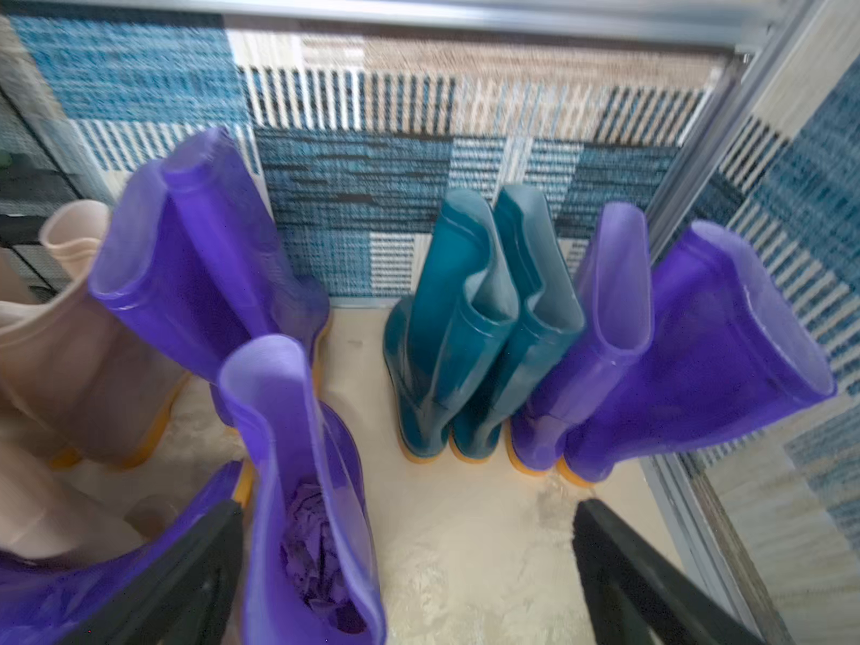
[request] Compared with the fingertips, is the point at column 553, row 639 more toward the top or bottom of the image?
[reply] bottom
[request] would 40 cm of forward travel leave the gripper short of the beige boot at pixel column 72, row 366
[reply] no
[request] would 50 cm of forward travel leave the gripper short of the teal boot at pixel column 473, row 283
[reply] no
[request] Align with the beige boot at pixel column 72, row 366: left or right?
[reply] left
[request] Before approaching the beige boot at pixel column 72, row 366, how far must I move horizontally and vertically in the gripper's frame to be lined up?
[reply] left by 28.0 cm and down by 7.8 cm
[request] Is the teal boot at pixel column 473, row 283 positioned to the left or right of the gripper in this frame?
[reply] right
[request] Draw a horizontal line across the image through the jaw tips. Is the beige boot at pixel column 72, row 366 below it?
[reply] no
